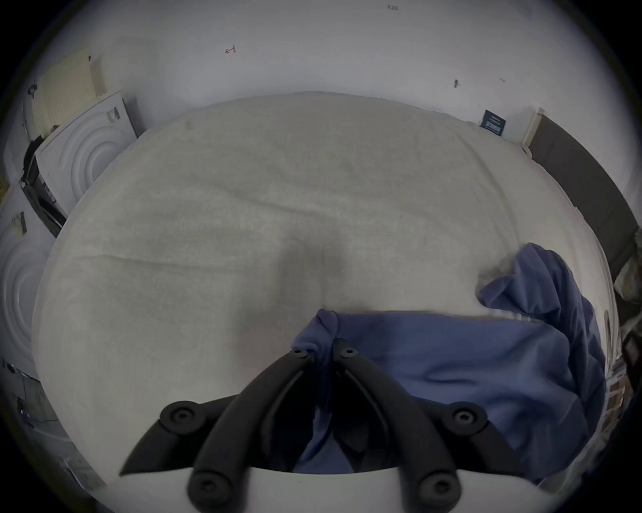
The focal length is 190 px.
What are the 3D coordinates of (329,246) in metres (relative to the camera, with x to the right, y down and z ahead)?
(0.006, -0.008, 0.150)

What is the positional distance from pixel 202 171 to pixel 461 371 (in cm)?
34.9

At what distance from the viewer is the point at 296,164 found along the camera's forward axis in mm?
210

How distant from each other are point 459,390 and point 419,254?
113 mm

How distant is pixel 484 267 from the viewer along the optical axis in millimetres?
144

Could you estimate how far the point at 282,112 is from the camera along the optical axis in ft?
1.172

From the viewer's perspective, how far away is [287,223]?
161 mm

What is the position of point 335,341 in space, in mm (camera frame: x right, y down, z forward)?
(8, 48, 101)

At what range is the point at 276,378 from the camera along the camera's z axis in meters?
0.067

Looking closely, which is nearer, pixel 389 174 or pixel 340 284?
pixel 340 284

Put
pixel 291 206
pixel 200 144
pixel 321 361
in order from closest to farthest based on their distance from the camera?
pixel 321 361
pixel 291 206
pixel 200 144

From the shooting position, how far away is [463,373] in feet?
0.304

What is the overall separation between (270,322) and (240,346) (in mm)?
27

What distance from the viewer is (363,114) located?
0.359 meters

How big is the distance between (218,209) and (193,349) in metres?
0.133

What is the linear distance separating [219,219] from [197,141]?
10.67 inches

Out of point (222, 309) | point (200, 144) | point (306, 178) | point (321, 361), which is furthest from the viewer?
point (200, 144)

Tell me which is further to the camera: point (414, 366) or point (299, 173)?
point (299, 173)

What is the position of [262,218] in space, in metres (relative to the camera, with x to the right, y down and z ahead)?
(-0.053, -0.035, 0.165)

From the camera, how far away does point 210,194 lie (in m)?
0.184

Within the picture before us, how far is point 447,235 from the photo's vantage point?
160mm

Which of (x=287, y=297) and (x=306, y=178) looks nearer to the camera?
(x=287, y=297)

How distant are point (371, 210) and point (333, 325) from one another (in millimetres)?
112
